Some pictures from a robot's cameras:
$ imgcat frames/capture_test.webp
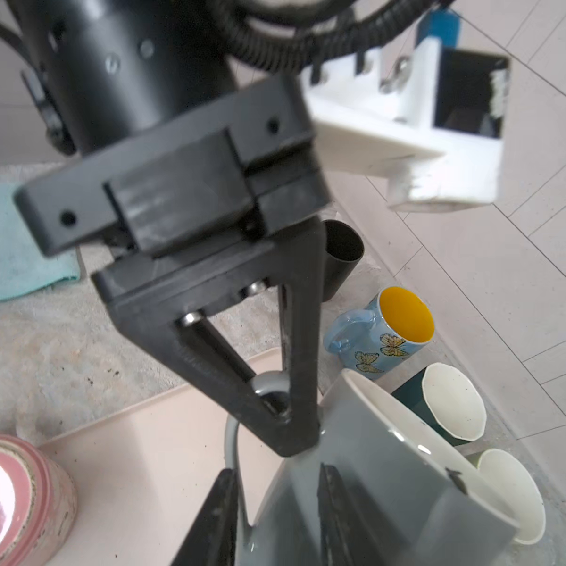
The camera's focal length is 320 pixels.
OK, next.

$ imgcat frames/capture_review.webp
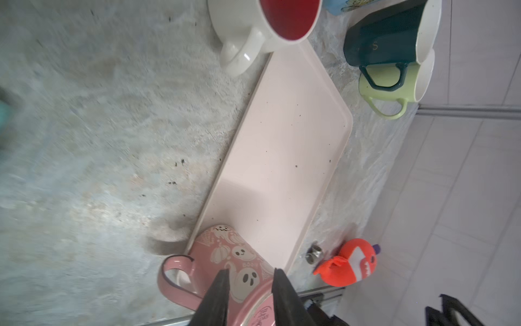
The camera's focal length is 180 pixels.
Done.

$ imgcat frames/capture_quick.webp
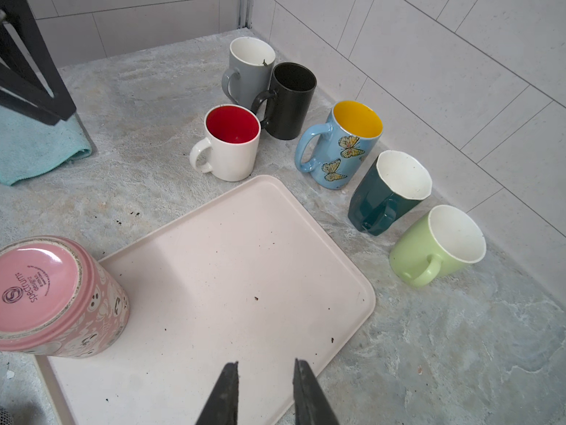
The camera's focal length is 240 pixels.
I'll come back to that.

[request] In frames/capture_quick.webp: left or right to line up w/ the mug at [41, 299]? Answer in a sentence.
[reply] Relative to the end effector, the mug at [41, 299] falls on the left.
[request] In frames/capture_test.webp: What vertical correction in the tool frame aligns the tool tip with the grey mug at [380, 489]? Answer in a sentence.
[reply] In the tool frame, the grey mug at [380, 489]'s up/down displacement from the approach line is 0.8 centimeters down.
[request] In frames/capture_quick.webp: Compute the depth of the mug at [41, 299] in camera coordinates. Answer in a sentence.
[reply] The distance between the lens and the mug at [41, 299] is 18.9 centimeters.
